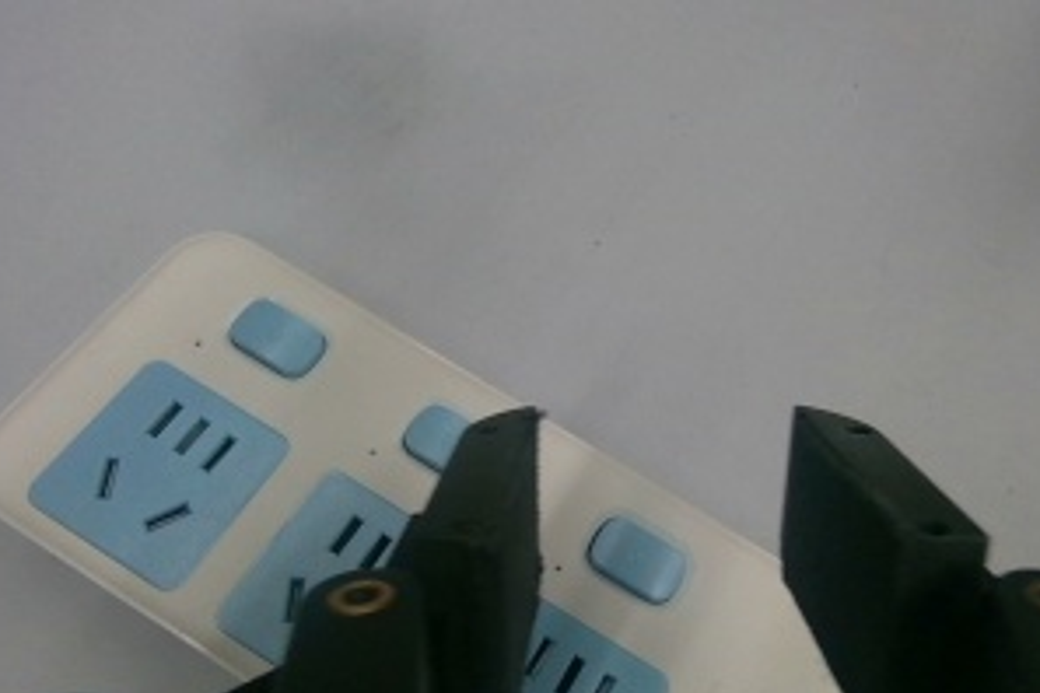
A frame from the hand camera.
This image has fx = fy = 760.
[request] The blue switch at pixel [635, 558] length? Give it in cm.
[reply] 1.9 cm.
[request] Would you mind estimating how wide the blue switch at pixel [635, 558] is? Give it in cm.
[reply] 1.2 cm.
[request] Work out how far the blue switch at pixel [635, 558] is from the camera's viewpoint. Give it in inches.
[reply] 5.8 in.
